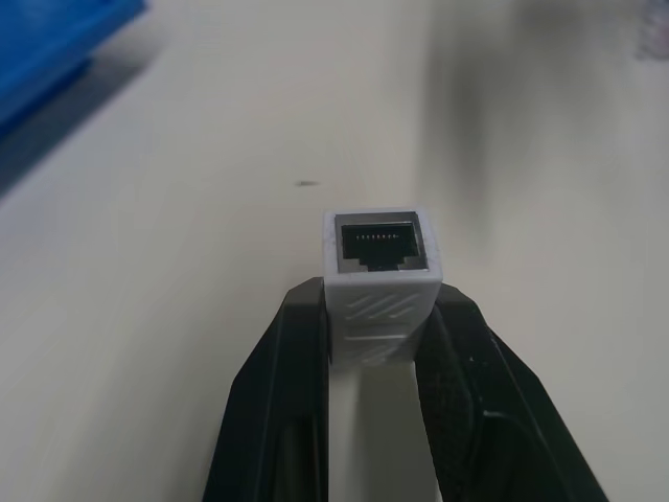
the white coupler camera range ... 7.4 cm.
width across the white coupler ... 2.0 cm.
